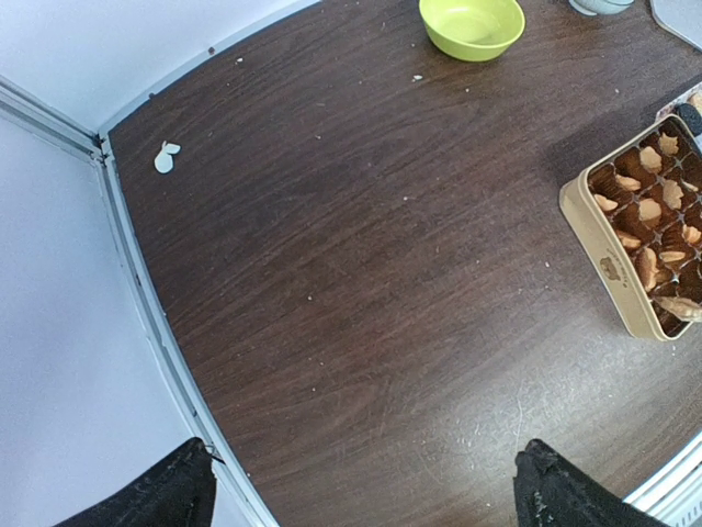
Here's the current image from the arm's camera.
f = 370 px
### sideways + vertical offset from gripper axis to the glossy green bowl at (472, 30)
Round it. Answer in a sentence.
You point straight at the glossy green bowl after moving 12 cm right and 20 cm up.

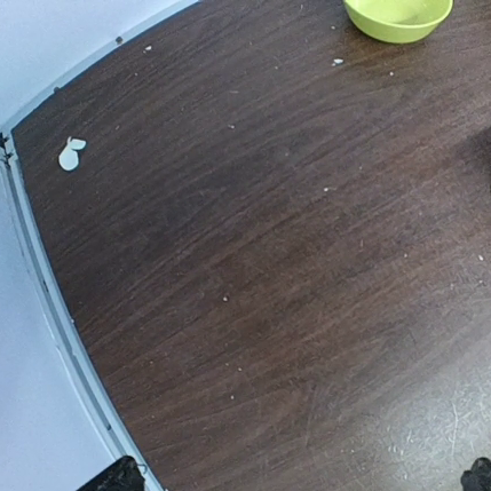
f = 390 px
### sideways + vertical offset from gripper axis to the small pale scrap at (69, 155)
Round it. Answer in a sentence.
You point straight at the small pale scrap at (69, 155) after moving 25 cm left and 7 cm up.

